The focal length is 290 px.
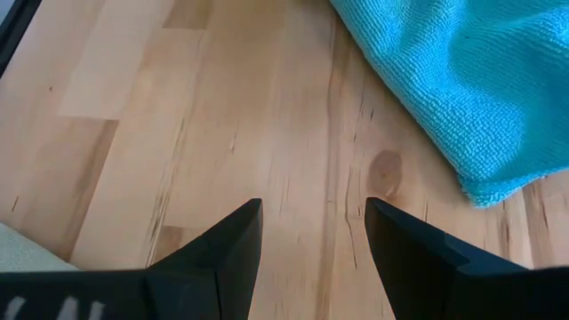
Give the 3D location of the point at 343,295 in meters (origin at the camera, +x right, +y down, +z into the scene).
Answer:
(0.025, 0.061, 0.131)

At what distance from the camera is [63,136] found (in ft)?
0.560

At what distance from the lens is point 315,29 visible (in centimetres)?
18.2

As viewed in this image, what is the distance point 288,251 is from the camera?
13.9 centimetres

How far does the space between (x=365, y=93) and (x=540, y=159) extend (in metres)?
0.089

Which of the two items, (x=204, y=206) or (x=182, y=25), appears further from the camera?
(x=182, y=25)

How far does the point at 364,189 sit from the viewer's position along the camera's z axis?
146mm

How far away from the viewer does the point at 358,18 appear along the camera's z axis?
160mm

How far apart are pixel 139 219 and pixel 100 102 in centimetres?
8.1

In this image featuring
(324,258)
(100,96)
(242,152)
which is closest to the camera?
(324,258)

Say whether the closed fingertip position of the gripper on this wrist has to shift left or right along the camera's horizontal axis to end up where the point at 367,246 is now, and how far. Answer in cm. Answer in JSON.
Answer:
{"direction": "right", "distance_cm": 2.7}

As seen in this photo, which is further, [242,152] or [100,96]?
[100,96]

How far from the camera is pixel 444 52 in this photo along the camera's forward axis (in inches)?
6.28

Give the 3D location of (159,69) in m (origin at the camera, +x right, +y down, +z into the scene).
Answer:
(-0.082, -0.058, 0.182)

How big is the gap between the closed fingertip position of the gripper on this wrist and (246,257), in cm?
3.7

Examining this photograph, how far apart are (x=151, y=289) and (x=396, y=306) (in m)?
0.072

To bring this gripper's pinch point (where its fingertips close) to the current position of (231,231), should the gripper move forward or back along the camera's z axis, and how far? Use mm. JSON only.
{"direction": "back", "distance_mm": 32}

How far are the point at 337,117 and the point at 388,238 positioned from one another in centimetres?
8.9

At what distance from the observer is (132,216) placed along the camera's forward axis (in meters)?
0.151

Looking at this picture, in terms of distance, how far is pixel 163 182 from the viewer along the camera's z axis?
15.6cm

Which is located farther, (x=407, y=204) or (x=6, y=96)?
(x=6, y=96)

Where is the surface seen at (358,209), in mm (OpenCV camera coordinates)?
(34, 24, 143)

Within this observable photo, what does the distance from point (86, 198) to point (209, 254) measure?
13.0 centimetres

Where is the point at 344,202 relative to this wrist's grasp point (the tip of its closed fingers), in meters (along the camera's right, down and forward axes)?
(0.017, 0.002, 0.035)

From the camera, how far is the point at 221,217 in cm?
14.7

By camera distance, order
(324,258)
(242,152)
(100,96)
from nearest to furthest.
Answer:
1. (324,258)
2. (242,152)
3. (100,96)

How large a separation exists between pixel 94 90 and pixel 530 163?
0.247m
